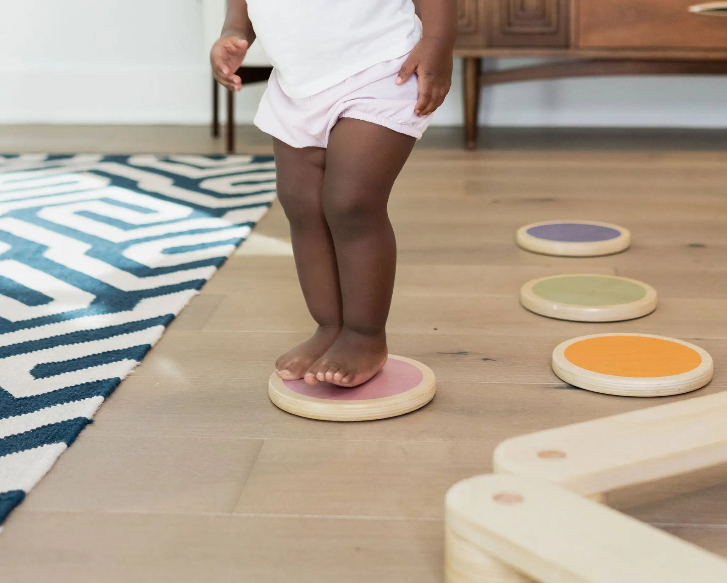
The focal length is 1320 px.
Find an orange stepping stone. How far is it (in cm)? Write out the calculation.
Position in the image: (632, 365)
Endpoints: (552, 360), (712, 369)
Size in the image = √((712 − 552)² + (369 − 360)²) = 160 px
Physical size ≈ 23.2 cm
Distance from the camera = focal length × physical size ÷ size in the image = 1320 × 23.2 ÷ 160 = 191.4 cm
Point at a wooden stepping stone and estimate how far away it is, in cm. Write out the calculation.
Position in the image: (362, 398)
Endpoints: (273, 403), (435, 385)
Size in the image = √((435 − 273)² + (403 − 385)²) = 163 px
Physical size ≈ 22.5 cm
Distance from the camera = focal length × physical size ÷ size in the image = 1320 × 22.5 ÷ 163 = 182.2 cm
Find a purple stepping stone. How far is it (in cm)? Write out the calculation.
Position in the image: (573, 232)
Endpoints: (527, 231), (620, 233)
Size in the image = √((620 − 527)² + (233 − 231)²) = 93 px
Physical size ≈ 18.8 cm
Distance from the camera = focal length × physical size ÷ size in the image = 1320 × 18.8 ÷ 93 = 266.8 cm
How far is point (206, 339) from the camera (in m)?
2.113
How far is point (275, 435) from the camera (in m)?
1.771
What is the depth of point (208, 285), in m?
2.399
